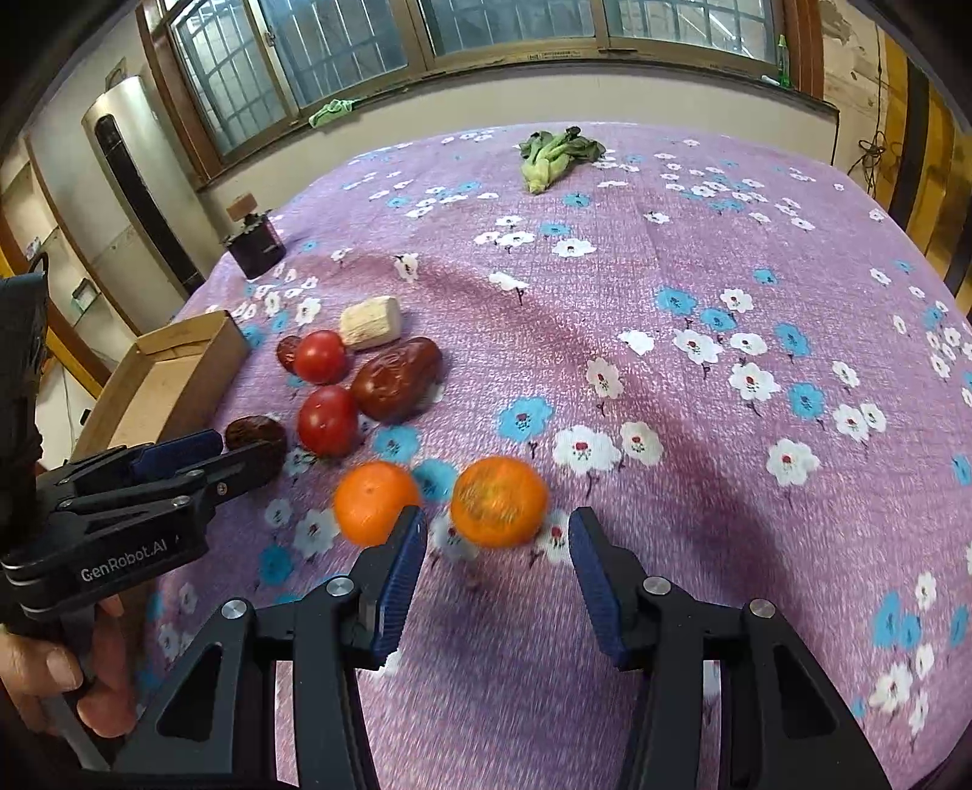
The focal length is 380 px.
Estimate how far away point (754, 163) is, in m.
0.303
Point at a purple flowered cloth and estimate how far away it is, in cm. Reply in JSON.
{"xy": [720, 355], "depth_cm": 15.8}
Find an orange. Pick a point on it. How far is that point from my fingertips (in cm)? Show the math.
Where the fingertips would meet: pixel (498, 521), depth ≈ 12.9 cm
Orange: pixel (497, 508), depth ≈ 11.5 cm
Ahead = object depth - fingertip depth = 11.5 - 12.9 = -1.4 cm
Right of the fingertips ≈ 0.0 cm
Down from the fingertips ≈ -0.8 cm
Straight-line distance = √(ahead² + right² + down²) = √((-1.4)² + 0.0² + (-0.8)²) = 1.6 cm
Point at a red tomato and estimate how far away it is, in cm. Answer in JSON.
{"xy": [322, 358], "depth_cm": 18.4}
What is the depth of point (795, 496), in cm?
11.2
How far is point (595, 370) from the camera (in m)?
0.151
